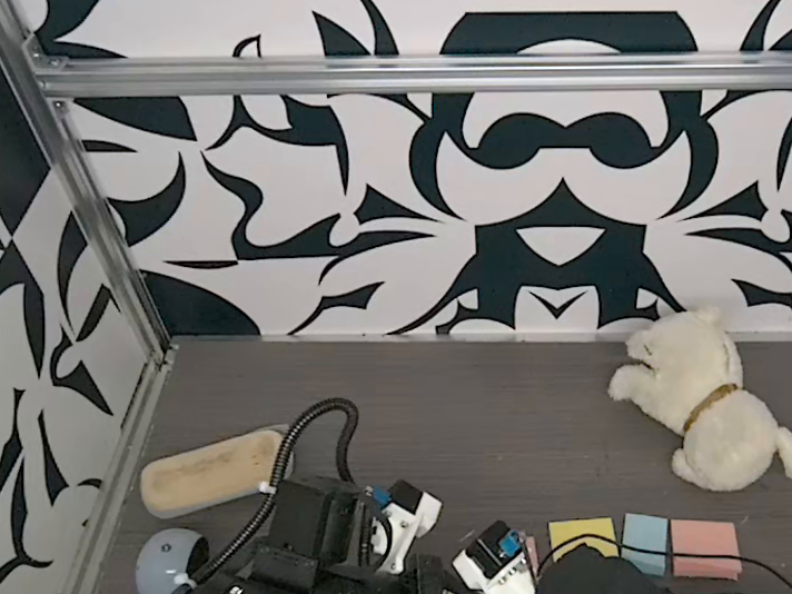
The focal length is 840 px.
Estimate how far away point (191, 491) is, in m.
1.012
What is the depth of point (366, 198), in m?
1.084
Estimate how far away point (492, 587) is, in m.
0.632
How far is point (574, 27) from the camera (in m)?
0.917
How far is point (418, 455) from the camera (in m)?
1.092
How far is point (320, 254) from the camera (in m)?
1.140
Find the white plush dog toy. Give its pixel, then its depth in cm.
(685, 372), 105.4 cm
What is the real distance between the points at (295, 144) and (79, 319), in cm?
35.7
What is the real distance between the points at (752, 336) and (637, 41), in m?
0.489
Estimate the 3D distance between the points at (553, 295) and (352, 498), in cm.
63.3
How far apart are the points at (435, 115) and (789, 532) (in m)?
0.653
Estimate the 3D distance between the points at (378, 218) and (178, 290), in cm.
32.7
